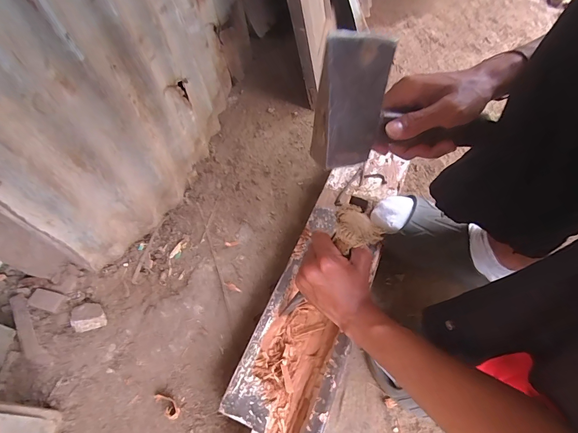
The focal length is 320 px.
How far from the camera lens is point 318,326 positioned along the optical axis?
488mm

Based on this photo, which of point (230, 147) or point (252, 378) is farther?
point (230, 147)

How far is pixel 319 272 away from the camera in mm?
383

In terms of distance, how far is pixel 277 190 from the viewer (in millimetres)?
689

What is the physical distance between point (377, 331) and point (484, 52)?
986 millimetres

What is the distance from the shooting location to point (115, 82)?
47.5 centimetres

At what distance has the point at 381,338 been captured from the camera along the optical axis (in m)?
0.358

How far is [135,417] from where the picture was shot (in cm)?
46.3

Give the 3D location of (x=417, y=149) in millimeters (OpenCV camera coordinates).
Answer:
(135, -70, 340)

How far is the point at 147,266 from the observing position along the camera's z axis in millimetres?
622

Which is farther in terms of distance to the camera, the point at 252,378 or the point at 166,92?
the point at 166,92

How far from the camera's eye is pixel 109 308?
0.567 meters

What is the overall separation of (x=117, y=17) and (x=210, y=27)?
30.5cm

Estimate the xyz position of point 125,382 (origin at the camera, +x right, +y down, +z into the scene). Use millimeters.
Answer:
(-248, 252, 491)

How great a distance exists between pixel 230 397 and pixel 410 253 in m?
0.353

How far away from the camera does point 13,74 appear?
1.161 ft

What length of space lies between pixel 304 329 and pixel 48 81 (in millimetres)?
473

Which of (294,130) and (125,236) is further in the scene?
(294,130)

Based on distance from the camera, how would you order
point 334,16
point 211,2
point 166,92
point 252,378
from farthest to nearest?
point 334,16, point 211,2, point 166,92, point 252,378

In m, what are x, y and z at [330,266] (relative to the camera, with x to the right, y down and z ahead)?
(0.049, 0.060, 0.380)

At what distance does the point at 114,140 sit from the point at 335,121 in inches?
15.44

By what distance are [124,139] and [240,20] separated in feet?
1.685

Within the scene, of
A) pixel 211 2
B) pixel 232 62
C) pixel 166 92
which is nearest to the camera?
pixel 166 92
